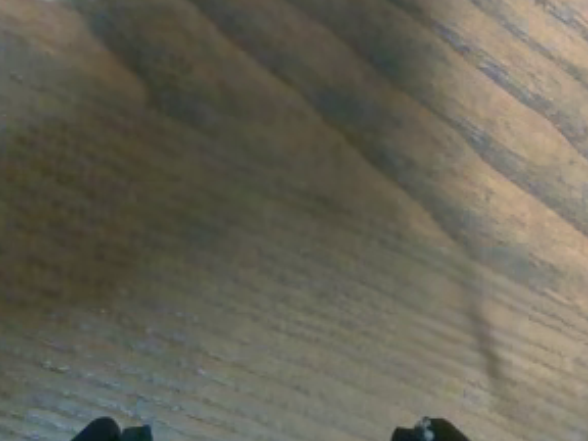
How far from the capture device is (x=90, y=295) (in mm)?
122

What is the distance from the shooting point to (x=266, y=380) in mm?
136

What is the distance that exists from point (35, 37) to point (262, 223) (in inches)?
2.13

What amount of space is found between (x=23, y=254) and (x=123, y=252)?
18 mm

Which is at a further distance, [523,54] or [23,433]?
[523,54]

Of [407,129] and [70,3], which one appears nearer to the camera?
[70,3]

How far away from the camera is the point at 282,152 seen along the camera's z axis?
0.134m

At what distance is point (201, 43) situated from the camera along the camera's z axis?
12.6cm

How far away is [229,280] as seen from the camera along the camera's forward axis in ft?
0.431

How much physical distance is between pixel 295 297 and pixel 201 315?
2.0cm

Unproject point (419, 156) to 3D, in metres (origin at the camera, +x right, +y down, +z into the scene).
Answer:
(0.027, -0.014, 0.145)

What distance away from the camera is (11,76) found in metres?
0.114

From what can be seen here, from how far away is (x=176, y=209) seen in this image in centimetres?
12.6

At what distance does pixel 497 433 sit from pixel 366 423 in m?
0.036

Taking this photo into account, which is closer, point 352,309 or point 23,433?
point 23,433

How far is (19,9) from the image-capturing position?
0.114 m

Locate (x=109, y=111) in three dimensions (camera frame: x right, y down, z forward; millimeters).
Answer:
(-34, -20, 121)

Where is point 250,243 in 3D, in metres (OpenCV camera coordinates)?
(-0.009, 0.005, 0.132)

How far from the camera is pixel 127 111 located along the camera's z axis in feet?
0.399

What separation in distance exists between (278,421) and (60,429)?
1.71 inches

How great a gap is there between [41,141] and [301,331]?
63mm
